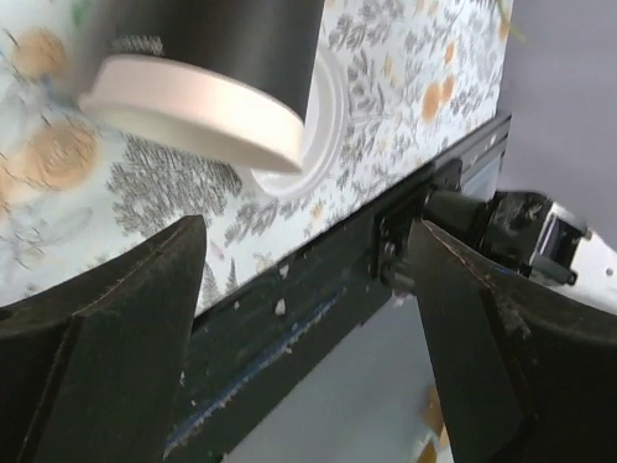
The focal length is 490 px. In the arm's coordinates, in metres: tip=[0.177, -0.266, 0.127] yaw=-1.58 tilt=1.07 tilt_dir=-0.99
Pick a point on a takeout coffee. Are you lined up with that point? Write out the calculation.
Takeout coffee: pixel (207, 68)
Going straight down, the gripper lands at: (99, 163)
Gap right in the image: about -0.008 m (as if seen from straight overhead; perspective puts the point's pixel right of the landing spot)
Gap up in the image: about 0.048 m
Image right, in the arm's axes = (cos(yaw), sin(yaw)) = (cos(-1.58), sin(-1.58)) = (-0.009, -1.000)
Image up, in the arm's axes = (-sin(yaw), cos(yaw)) = (1.000, -0.009)
Move = gap right * image right + gap up * image up = -0.008 * (-0.009, -1.000) + 0.048 * (1.000, -0.009) = (0.048, 0.008) m
Goal = tip + move = (0.177, -0.266) + (0.048, 0.008) = (0.225, -0.258) m
Distance to move = sqrt(0.048^2 + 0.008^2) = 0.049 m
Lined up (within 0.02 m)? 0.049 >= 0.02, so no
